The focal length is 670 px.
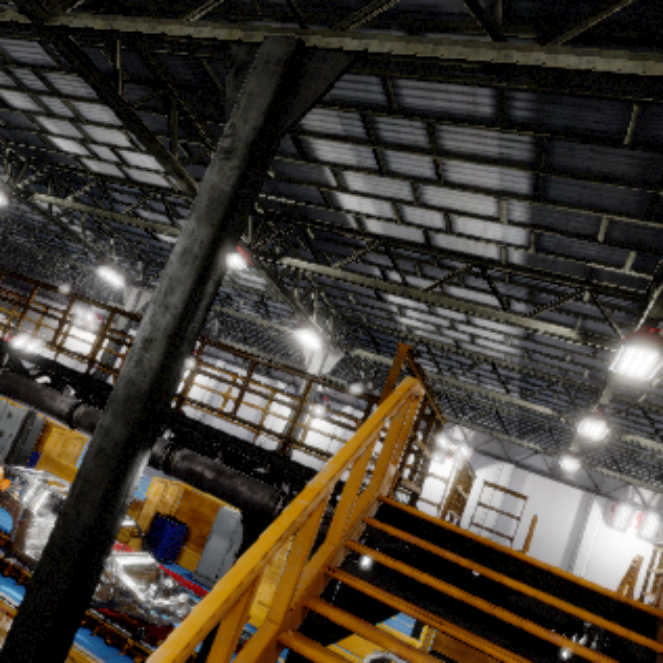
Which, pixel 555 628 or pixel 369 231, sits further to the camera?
pixel 369 231

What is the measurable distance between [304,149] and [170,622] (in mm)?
8854

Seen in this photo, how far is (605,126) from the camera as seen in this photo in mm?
8639

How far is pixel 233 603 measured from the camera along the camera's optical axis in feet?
10.4

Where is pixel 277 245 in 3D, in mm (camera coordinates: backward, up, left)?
(-16247, 2094, 1438)

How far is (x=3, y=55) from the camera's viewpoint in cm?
1155

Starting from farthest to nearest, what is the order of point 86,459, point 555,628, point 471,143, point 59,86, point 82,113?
point 82,113
point 59,86
point 471,143
point 555,628
point 86,459

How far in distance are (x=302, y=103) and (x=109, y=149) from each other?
9.48 meters

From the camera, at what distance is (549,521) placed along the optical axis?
110ft

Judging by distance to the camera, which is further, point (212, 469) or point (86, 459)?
point (212, 469)

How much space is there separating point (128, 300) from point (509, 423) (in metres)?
16.9

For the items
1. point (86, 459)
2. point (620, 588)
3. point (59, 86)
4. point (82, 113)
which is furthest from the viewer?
point (620, 588)

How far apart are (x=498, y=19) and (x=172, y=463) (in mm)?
7293

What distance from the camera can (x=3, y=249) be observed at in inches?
1415

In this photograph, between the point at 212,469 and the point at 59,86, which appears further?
the point at 59,86

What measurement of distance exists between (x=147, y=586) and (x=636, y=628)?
32.4 ft

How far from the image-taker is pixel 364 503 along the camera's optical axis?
541 cm

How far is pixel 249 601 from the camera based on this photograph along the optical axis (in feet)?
11.1

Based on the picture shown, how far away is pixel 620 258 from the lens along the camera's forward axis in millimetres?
11935

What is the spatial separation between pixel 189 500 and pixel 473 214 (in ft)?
42.8

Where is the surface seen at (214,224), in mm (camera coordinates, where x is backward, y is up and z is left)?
(-6178, 1008, 1136)

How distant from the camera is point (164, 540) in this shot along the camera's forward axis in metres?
19.1

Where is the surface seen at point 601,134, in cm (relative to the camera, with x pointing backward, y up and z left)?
(-882, 238, -311)
